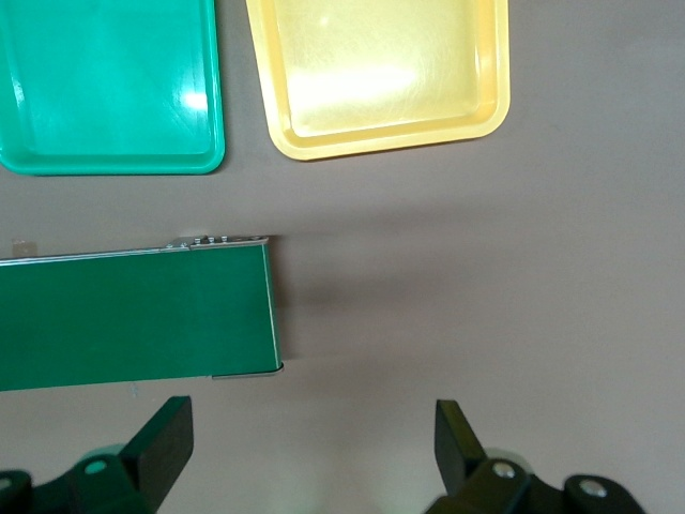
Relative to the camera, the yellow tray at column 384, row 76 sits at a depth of 46cm.
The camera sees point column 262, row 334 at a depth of 47cm.
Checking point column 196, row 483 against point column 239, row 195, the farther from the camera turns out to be point column 196, row 483.
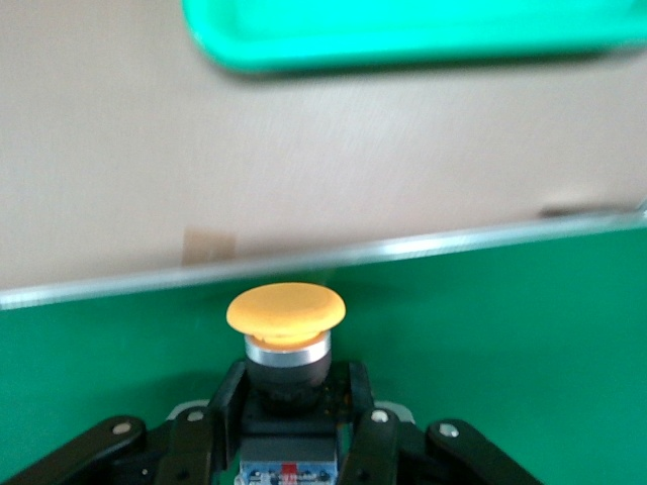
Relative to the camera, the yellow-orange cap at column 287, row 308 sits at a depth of 13cm.
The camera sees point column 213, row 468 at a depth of 9cm.
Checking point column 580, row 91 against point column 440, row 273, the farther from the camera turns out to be point column 580, row 91.
